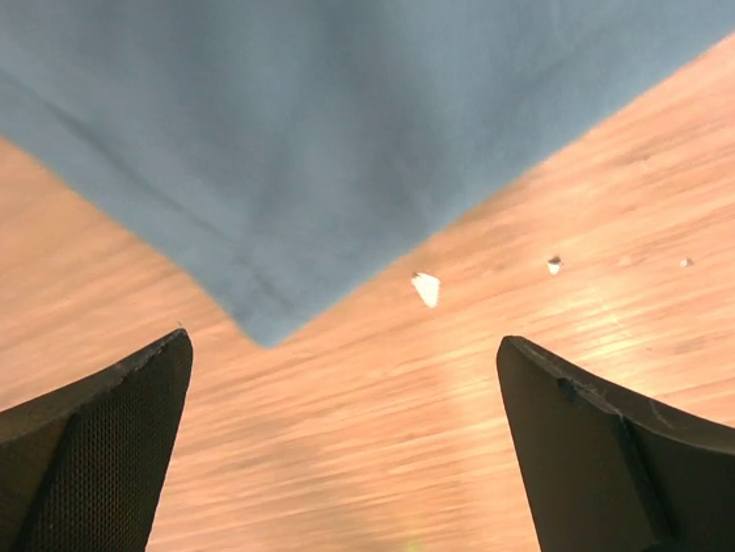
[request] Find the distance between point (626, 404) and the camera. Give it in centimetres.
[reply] I'd estimate 9.3 centimetres.
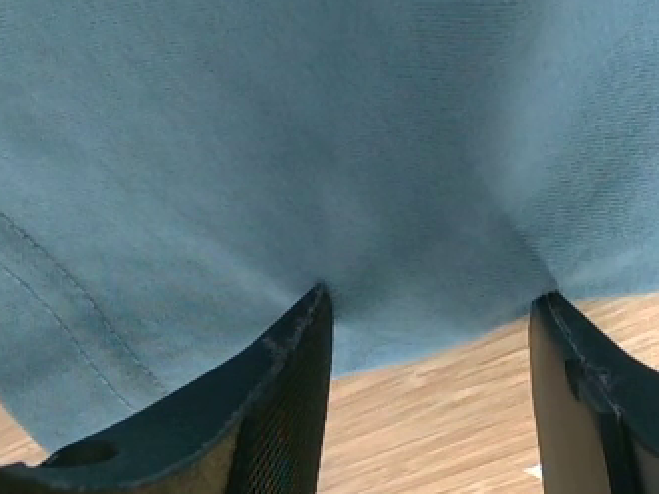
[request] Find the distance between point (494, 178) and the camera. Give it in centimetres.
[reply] I'd estimate 12.4 centimetres.
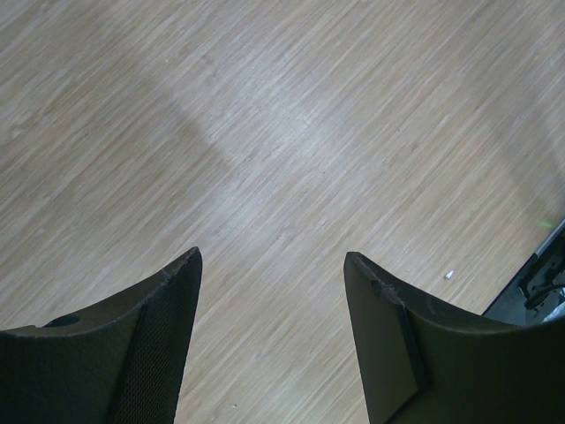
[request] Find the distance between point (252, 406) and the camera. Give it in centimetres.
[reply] I'd estimate 31.4 centimetres.
